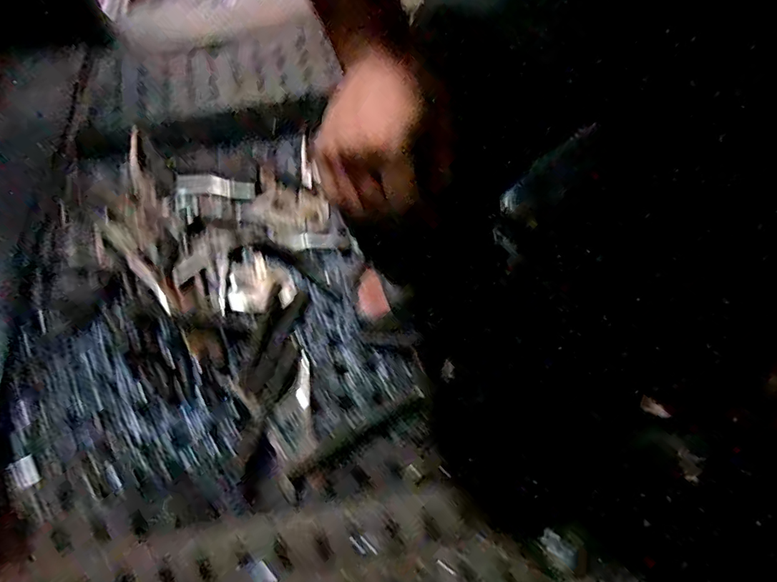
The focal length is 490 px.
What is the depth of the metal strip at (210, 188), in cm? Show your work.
Endpoints: (176, 182), (255, 190)
Physical size ≈ 14.7 cm
Size in pixels = √((255 - 176)² + (190 - 182)²) = 79 px
Distance from the camera = focal length × physical size / size in pixels = 490 × 14.7 / 79 = 91.2 cm
